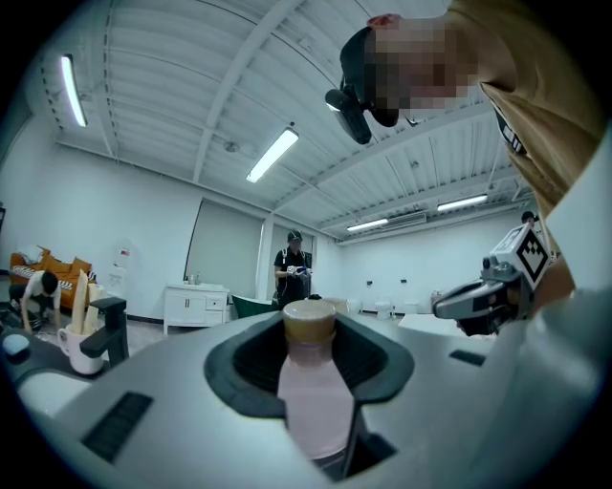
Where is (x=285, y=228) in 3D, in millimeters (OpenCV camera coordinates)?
(-575, -402, 3969)

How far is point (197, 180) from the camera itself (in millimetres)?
2172

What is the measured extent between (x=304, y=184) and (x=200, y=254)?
244.5 centimetres

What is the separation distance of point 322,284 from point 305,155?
361.3cm

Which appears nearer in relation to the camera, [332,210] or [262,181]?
[262,181]

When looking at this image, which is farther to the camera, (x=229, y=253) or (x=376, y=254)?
(x=376, y=254)

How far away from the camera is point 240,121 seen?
1405 mm

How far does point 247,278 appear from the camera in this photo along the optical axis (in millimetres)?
3045

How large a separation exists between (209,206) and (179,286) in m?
1.729

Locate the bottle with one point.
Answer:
[310,393]

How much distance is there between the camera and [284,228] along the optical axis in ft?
12.974

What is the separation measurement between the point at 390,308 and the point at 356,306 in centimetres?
107.6

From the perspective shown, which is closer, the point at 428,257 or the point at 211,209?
the point at 211,209

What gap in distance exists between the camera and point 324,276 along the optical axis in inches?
178.67

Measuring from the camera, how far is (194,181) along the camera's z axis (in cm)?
220.9

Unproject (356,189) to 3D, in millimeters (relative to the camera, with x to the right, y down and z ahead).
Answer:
(1019, -1096, 2758)

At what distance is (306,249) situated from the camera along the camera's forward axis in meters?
4.348

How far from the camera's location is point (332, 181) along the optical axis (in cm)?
258.4
